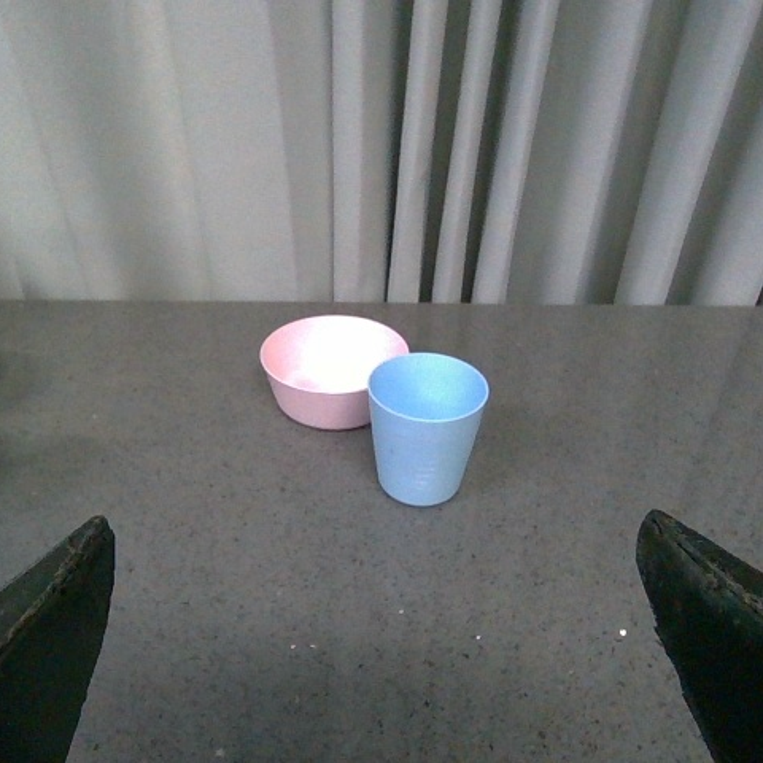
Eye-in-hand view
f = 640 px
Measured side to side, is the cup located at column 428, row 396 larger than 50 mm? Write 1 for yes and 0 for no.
1

